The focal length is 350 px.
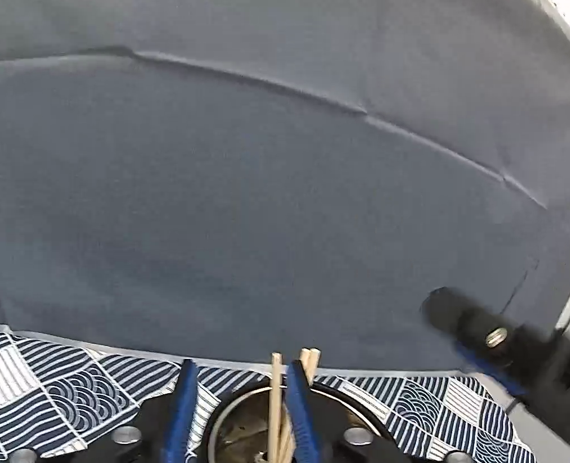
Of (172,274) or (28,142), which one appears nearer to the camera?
(28,142)

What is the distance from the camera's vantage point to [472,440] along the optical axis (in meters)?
0.38

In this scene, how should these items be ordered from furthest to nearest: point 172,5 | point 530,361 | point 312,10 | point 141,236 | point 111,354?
point 111,354
point 141,236
point 312,10
point 172,5
point 530,361

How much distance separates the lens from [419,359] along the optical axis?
471 mm

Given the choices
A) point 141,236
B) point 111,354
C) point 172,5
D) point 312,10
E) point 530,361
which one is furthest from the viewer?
point 111,354

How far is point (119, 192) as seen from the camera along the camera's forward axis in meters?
0.28

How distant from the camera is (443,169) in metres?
0.35

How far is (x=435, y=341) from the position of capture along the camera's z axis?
462 mm

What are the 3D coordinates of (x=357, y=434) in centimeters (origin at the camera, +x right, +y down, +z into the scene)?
(2.1, 5.3, 8.0)

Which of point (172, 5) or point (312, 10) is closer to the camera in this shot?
point (172, 5)

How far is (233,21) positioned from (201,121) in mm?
94

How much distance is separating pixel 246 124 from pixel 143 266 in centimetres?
16.8

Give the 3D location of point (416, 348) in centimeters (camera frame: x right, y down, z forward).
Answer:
(19.6, 16.3, 45.9)

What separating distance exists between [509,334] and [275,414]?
0.12 metres

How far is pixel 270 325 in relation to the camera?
0.38m

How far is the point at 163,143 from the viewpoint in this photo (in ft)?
0.91

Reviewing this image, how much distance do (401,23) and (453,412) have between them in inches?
19.93

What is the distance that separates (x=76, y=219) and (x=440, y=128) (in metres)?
0.37

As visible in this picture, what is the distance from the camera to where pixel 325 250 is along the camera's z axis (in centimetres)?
35.6

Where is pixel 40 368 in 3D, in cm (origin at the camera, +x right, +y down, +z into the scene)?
(-26.0, 14.0, 28.2)

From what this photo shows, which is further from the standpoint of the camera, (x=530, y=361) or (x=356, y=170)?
(x=356, y=170)

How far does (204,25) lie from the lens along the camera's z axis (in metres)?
0.25

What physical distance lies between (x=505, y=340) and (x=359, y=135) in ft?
0.81
